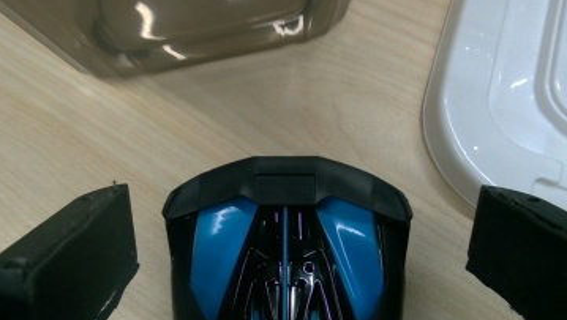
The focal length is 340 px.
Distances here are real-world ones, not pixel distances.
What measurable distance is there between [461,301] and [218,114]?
0.11m

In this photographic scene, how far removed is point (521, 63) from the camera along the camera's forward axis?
136mm

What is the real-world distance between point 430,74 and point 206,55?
95mm

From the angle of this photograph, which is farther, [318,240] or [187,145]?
[187,145]

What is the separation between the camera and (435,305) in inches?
4.61

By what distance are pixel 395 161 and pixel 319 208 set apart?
0.05 meters

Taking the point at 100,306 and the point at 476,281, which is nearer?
the point at 100,306

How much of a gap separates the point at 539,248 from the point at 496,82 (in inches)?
3.32

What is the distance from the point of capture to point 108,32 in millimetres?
156

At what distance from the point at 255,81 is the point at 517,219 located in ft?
0.35

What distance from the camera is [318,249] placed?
96 mm

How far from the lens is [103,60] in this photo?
151 millimetres

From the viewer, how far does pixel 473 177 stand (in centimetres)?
11.9

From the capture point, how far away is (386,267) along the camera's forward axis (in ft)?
0.30

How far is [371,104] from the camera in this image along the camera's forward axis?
0.14m

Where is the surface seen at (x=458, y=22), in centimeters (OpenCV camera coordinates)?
(7.0, -5.5, 14.1)

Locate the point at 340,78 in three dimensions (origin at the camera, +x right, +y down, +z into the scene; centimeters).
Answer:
(2.4, -3.4, 14.6)

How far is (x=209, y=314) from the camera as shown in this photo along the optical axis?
8.8 centimetres

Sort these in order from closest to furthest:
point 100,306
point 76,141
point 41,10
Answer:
point 100,306 < point 76,141 < point 41,10

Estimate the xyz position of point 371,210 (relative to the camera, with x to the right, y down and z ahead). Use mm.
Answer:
(24, 14, 95)

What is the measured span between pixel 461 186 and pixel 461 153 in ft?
0.04

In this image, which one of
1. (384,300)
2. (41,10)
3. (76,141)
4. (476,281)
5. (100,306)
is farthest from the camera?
(41,10)

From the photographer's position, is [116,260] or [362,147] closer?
[116,260]
